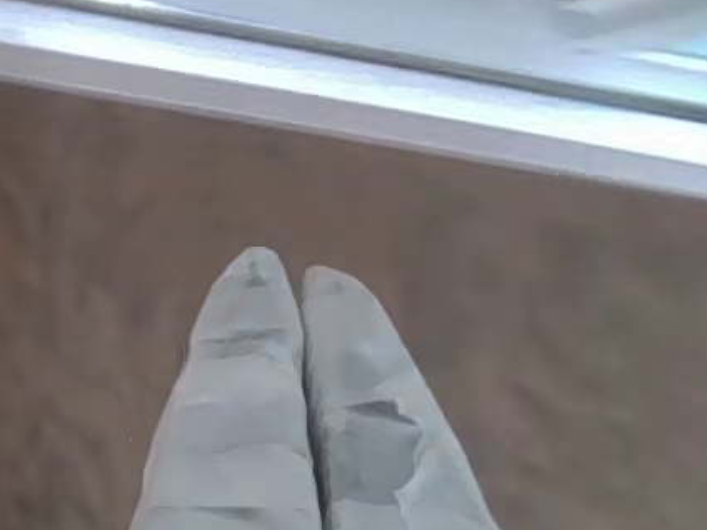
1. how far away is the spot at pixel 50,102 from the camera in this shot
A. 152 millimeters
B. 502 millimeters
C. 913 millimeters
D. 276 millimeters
B
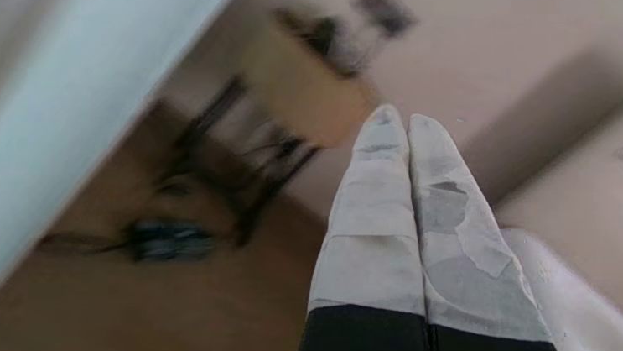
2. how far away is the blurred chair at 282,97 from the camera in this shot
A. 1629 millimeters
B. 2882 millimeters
A
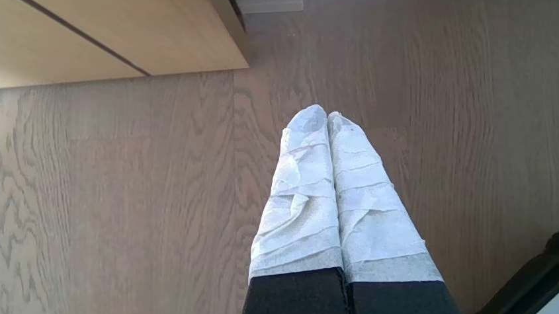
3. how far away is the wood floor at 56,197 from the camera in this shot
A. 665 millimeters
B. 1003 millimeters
A
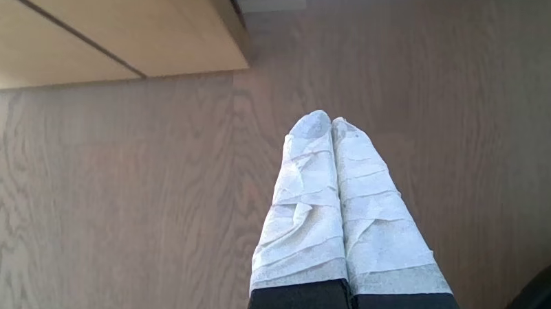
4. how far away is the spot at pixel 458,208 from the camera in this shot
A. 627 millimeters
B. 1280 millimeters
A
